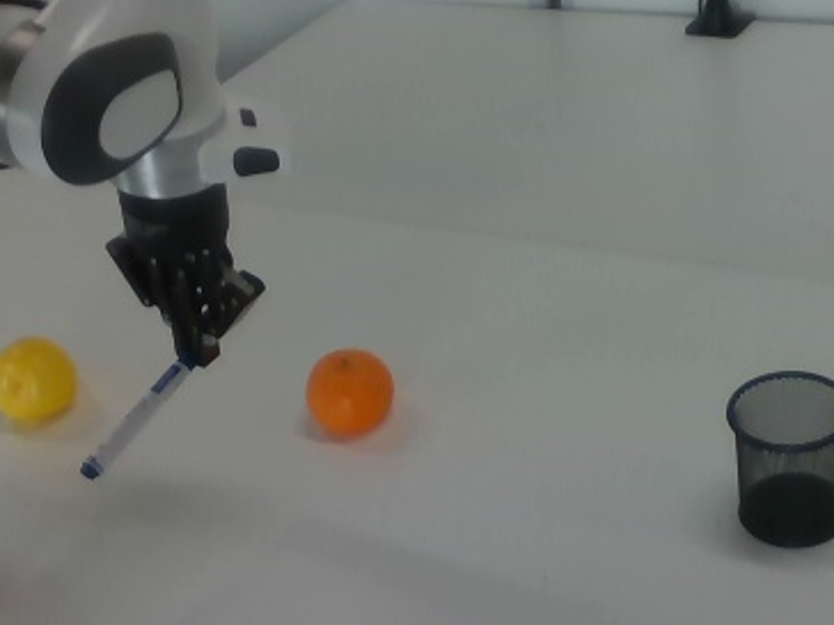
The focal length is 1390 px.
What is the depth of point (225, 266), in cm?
102.3
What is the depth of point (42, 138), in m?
0.817
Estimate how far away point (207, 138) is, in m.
0.943
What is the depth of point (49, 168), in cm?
83.7
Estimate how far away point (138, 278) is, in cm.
106.6
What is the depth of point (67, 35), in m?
0.823
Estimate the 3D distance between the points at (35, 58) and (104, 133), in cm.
5.7
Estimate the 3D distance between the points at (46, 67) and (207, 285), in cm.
25.4
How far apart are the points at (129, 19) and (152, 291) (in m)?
0.269
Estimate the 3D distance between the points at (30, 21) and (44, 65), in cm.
4.1
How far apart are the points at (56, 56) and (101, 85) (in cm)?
3.1
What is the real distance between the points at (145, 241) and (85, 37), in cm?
20.0
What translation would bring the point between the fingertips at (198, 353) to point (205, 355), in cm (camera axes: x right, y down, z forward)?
0.9, 0.1, -1.6
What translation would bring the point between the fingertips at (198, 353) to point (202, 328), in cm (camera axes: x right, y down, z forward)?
1.4, -2.1, -4.4
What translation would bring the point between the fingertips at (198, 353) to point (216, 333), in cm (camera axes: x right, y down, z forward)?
2.6, -1.7, -5.2
